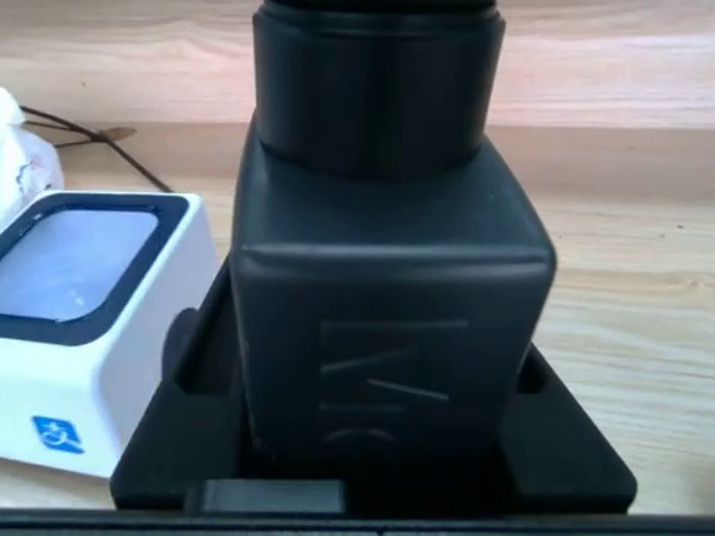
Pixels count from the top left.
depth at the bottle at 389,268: 6 cm.
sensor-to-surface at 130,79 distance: 52 cm.
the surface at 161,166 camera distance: 44 cm.
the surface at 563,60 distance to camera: 43 cm.
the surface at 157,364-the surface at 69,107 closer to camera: The surface at 157,364.
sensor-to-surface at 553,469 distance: 7 cm.
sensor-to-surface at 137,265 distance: 19 cm.
